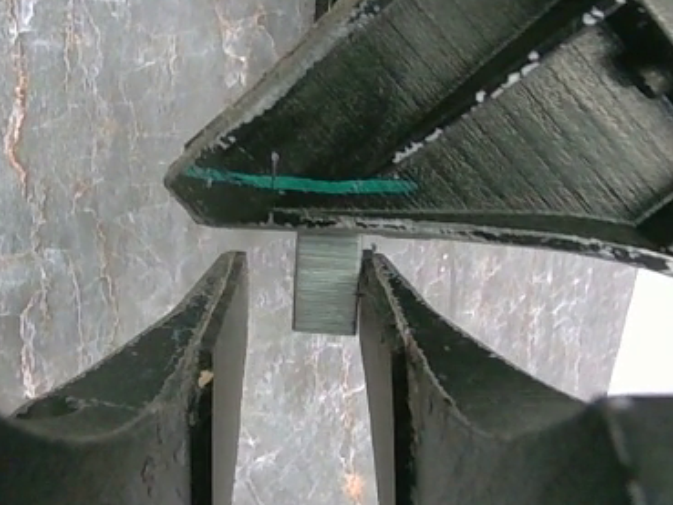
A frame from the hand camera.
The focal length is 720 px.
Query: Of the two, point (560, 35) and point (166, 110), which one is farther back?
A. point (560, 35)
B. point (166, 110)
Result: B
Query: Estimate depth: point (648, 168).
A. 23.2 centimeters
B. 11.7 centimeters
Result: B
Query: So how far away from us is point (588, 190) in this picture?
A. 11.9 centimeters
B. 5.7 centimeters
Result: A
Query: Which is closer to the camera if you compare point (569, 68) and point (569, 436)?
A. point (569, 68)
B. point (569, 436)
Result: B
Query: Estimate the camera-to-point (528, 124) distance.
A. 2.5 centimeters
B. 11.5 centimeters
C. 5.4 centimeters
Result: B
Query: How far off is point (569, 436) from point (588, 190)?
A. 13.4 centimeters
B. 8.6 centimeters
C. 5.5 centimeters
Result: B
